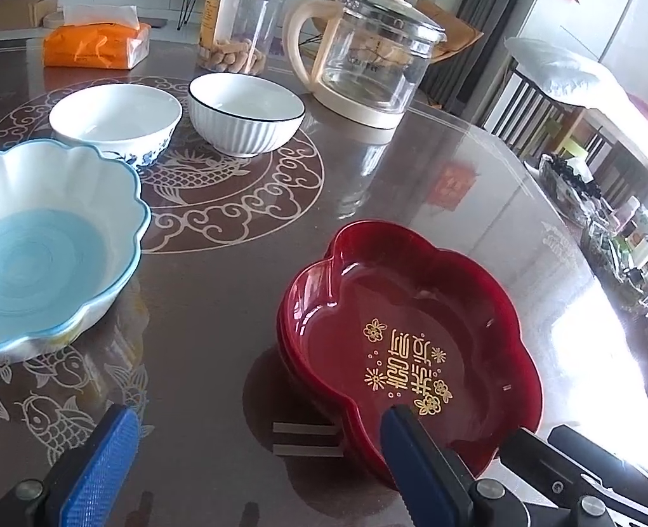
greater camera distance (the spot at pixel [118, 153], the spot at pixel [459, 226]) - The spot at pixel [459, 226].
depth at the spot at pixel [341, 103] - 20.3 inches.
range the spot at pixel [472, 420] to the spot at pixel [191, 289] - 8.1 inches.
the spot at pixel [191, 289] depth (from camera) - 9.8 inches.
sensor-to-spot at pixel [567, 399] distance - 12.4 inches.
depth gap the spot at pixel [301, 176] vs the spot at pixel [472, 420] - 6.1 inches.
